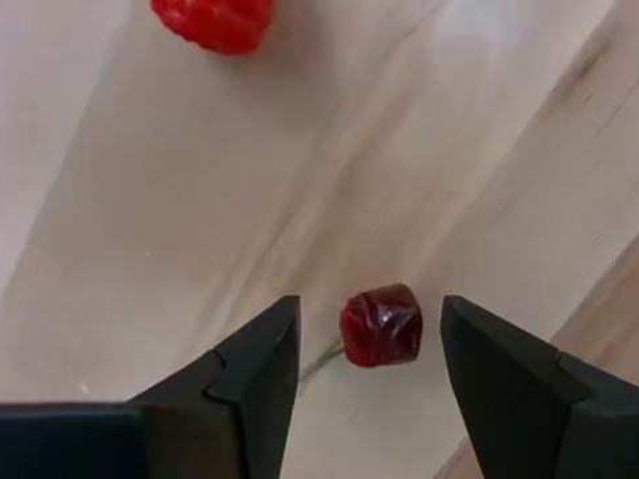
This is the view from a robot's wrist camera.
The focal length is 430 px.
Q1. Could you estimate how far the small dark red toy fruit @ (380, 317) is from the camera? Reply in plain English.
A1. The distance from the camera to the small dark red toy fruit @ (380, 317) is 4.2 inches.

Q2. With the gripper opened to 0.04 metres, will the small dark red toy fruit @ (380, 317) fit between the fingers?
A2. Yep

